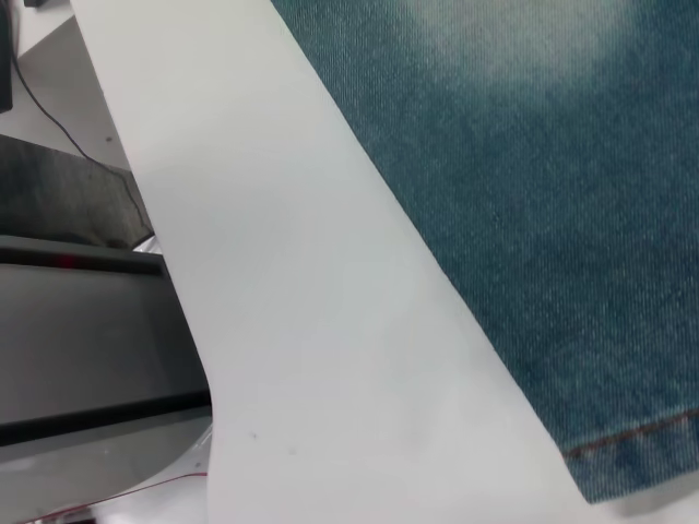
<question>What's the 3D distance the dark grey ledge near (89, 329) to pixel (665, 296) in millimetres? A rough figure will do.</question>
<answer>494</answer>
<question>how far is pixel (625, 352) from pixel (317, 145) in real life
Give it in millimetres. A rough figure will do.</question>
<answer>129</answer>
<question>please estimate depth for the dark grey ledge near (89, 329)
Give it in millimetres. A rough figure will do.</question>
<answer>569</answer>
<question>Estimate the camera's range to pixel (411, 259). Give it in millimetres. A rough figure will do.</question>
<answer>232</answer>
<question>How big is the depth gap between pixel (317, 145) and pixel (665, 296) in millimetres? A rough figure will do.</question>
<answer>55</answer>
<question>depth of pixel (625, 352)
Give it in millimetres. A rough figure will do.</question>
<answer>199</answer>
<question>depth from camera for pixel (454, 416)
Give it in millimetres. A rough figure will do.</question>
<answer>221</answer>
